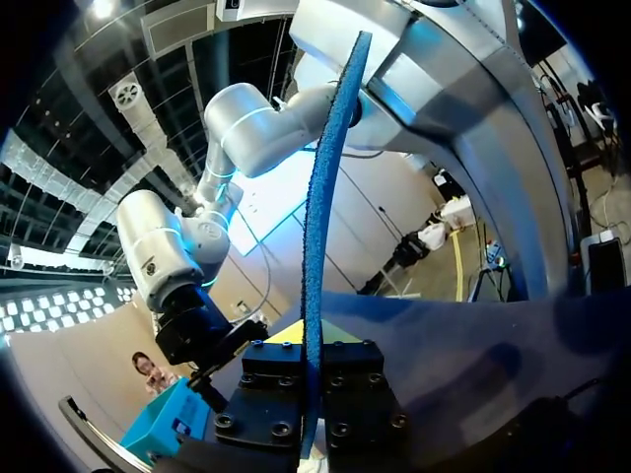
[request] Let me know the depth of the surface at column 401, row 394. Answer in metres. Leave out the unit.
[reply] 0.203
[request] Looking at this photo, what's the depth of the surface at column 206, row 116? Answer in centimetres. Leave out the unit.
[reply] 30.8
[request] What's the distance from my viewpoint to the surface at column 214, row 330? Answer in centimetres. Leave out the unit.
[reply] 17.3
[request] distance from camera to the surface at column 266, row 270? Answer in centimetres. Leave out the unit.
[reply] 212.4
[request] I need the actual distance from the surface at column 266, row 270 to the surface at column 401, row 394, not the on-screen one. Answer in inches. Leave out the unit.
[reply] 79.4
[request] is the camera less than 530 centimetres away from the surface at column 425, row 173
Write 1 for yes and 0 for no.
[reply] 1
